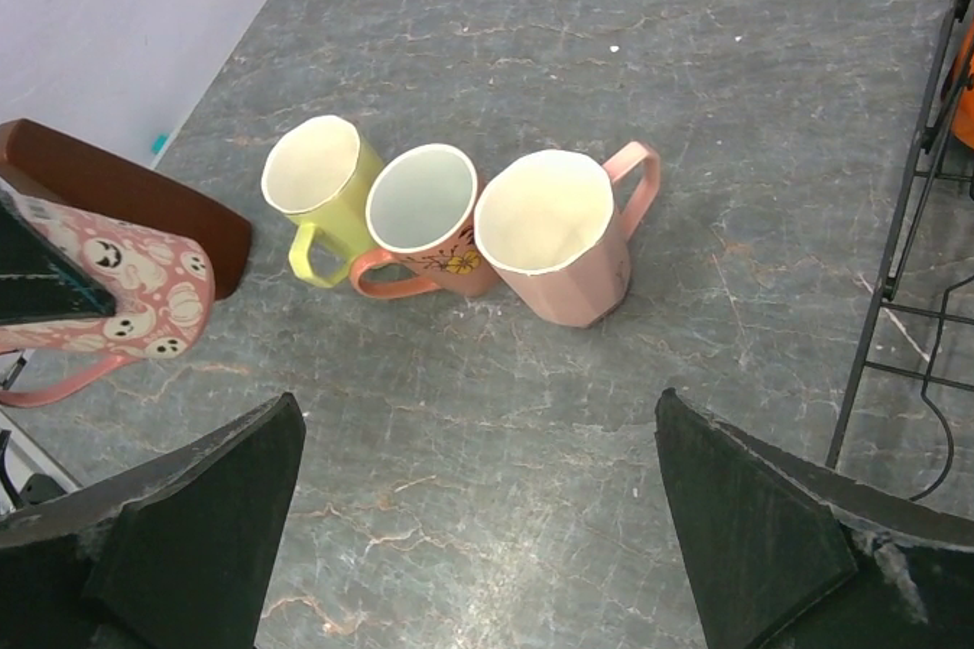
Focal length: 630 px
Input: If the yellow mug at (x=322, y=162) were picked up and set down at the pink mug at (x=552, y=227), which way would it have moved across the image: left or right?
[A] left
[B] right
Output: B
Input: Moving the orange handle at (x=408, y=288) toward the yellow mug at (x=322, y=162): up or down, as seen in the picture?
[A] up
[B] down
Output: A
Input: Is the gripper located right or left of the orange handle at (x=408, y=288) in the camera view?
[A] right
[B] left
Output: A
